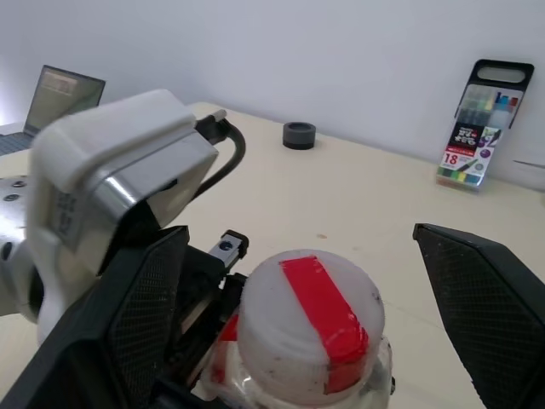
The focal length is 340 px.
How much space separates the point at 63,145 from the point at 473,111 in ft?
1.998

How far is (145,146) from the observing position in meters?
0.099

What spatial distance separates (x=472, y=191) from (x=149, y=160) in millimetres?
580

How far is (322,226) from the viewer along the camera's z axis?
0.436m

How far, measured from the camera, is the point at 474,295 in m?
0.074

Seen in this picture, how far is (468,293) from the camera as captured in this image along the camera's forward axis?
76 millimetres

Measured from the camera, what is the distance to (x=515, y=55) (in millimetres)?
519

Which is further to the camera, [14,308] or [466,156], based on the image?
[466,156]

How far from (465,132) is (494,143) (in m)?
0.045

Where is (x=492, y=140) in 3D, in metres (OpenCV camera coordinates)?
(0.349, -0.103, 0.517)

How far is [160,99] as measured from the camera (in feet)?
0.362

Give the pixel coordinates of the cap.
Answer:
(311, 328)

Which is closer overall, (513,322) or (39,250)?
(513,322)

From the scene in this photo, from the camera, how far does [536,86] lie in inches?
20.41

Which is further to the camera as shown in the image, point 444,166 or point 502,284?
point 444,166

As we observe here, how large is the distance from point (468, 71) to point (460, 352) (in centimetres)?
62.3

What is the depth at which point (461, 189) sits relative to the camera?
0.549m

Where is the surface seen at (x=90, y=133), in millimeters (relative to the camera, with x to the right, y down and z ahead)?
(-48, -20, 90)
